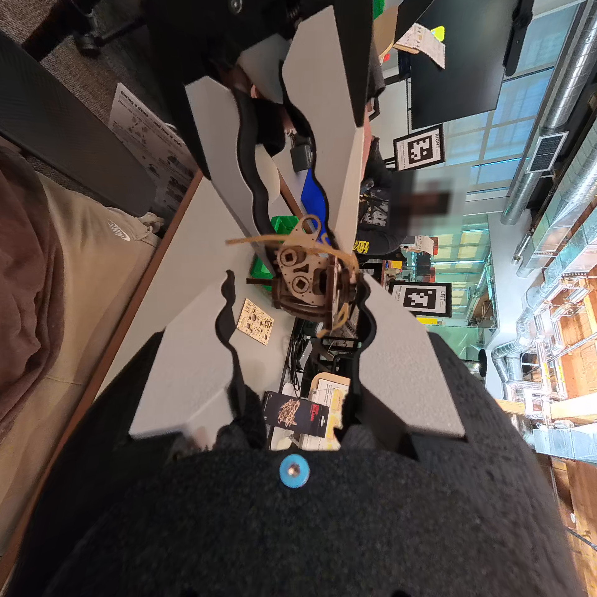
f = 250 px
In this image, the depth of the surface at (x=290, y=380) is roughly 96.2 cm.
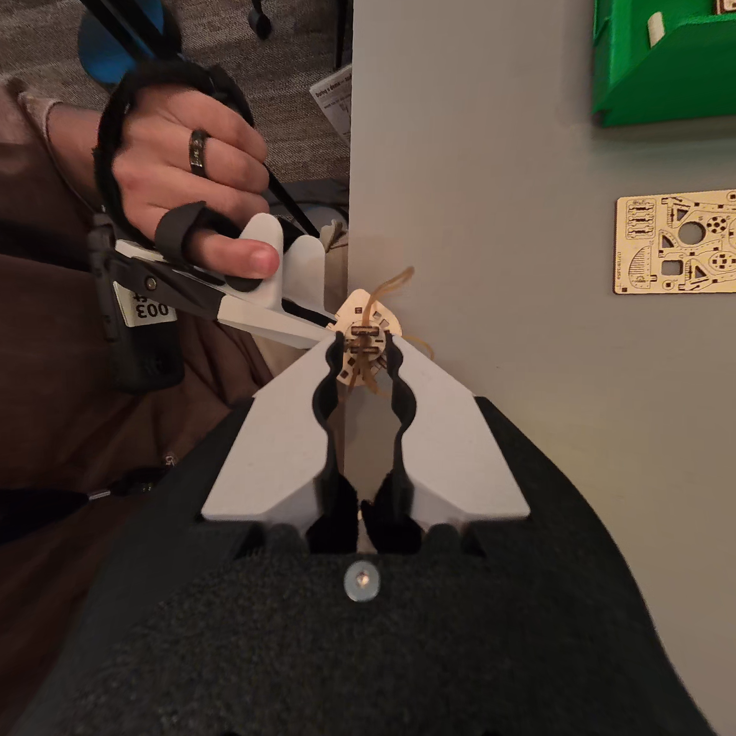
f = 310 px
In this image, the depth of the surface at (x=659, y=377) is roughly 28.4 cm.
